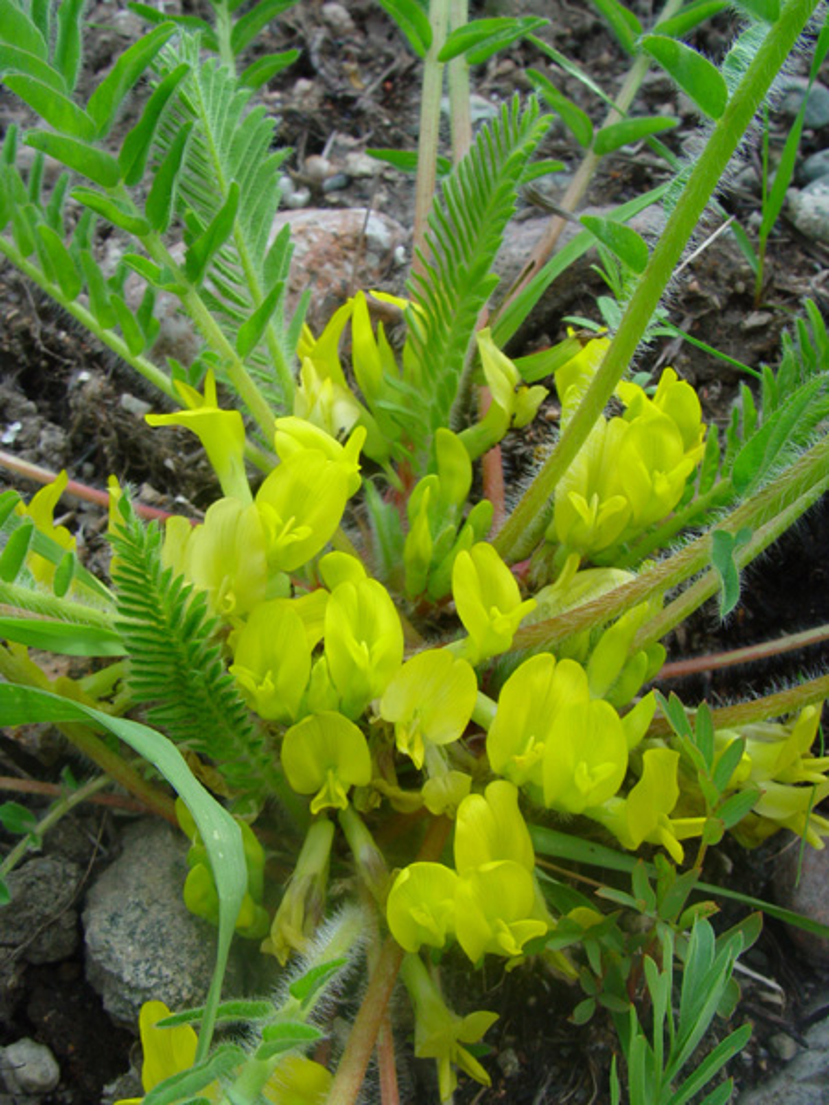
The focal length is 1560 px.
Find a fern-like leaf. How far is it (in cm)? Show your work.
Position in the image: (258, 197)
Opposite edges: (192, 35), (280, 407)
Apparent size = sqrt((280 - 192)**2 + (407 - 35)**2) = 382 px
Actual size ~ 9.5 cm
Depth = focal length * actual size / apparent size = 1560 * 9.5 / 382 = 38.8 cm
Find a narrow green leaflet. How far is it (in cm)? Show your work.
Position in the image: (148, 127)
Opposite edges: (124, 183), (177, 65)
Apparent size = sqrt((177 - 124)**2 + (183 - 65)**2) = 129 px
Actual size ~ 2.7 cm
Depth = focal length * actual size / apparent size = 1560 * 2.7 / 129 = 32.7 cm
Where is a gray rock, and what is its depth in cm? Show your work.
Position in the image: (148, 929)
Opposite edges: (133, 1026), (142, 822)
Apparent size = sqrt((142 - 133)**2 + (1026 - 822)**2) = 204 px
Actual size ~ 4.7 cm
Depth = focal length * actual size / apparent size = 1560 * 4.7 / 204 = 35.9 cm
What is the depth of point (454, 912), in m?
0.31
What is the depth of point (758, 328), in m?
0.48
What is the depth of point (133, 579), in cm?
30.0
